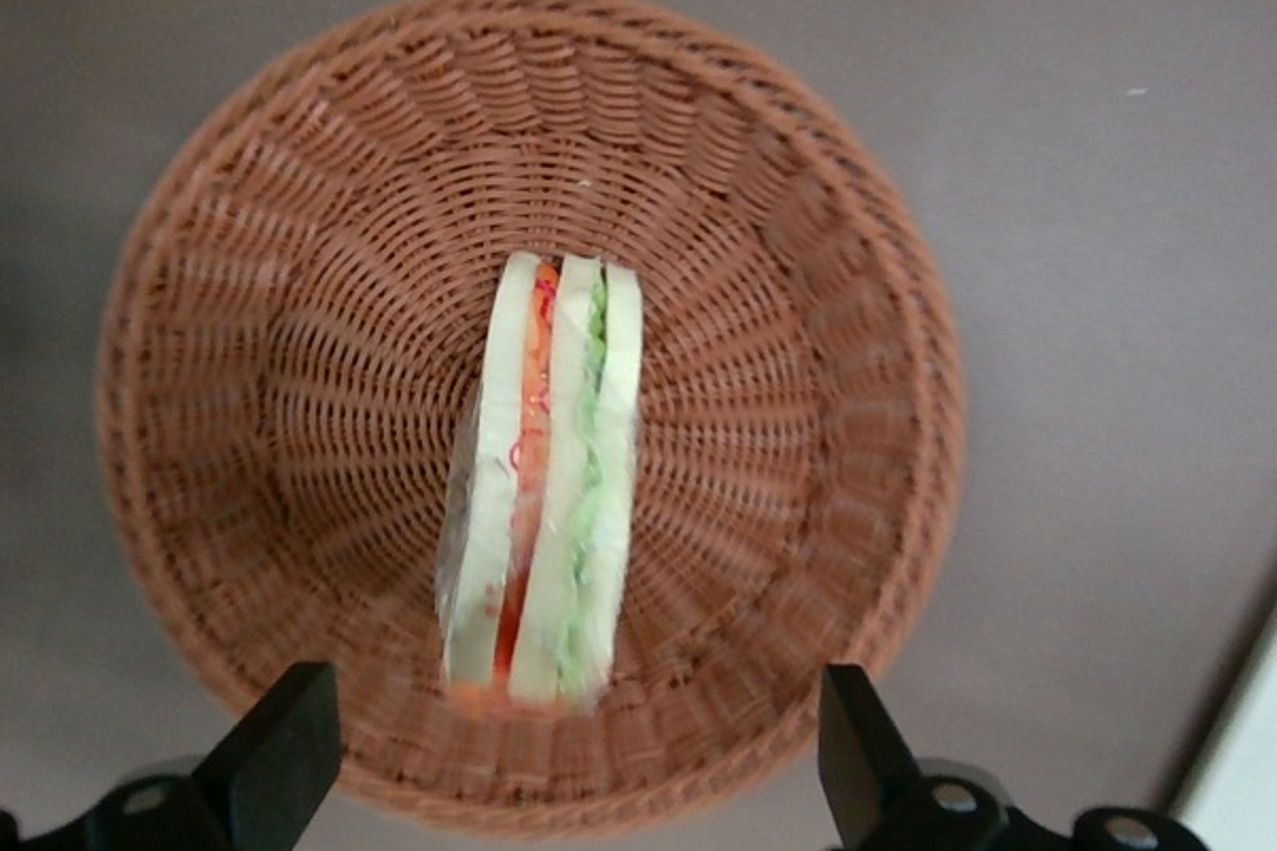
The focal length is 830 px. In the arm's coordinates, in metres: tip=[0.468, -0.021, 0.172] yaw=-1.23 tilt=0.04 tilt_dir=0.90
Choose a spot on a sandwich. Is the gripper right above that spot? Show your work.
Sandwich: at (544, 510)
Where the gripper would land: (609, 562)
Error right in the picture ≈ -0.019 m
Error up in the picture ≈ 0.014 m
Picture right, in the arm's axes = (cos(yaw), sin(yaw)) = (cos(-1.23), sin(-1.23)) = (0.334, -0.942)
Picture up, in the arm's axes = (-sin(yaw), cos(yaw)) = (0.942, 0.334)
Move = error right × picture right + error up × picture up = -0.019 × (0.334, -0.942) + 0.014 × (0.942, 0.334) = (0.007, 0.023) m
Target = tip + move = (0.468, -0.021) + (0.007, 0.023) = (0.475, 0.002) m
Distance to move = √(0.007² + 0.023²) = 0.024 m
Lined up (within 0.02 m)? 0.024 ≥ 0.02, so no
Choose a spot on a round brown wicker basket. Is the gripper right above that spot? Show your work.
Round brown wicker basket: at (217, 380)
Where the gripper would land: (609, 562)
Error right in the picture ≈ -0.150 m
Error up in the picture ≈ 0.049 m
Picture right, in the arm's axes = (cos(yaw), sin(yaw)) = (cos(-1.23), sin(-1.23)) = (0.334, -0.942)
Picture up, in the arm's axes = (-sin(yaw), cos(yaw)) = (0.942, 0.334)
Move = error right × picture right + error up × picture up = -0.150 × (0.334, -0.942) + 0.049 × (0.942, 0.334) = (-0.004, 0.158) m
Target = tip + move = (0.468, -0.021) + (-0.004, 0.158) = (0.464, 0.137) m
Distance to move = √((-0.004)² + 0.158²) = 0.158 m
Lined up (within 0.02 m)? 0.158 ≥ 0.02, so no
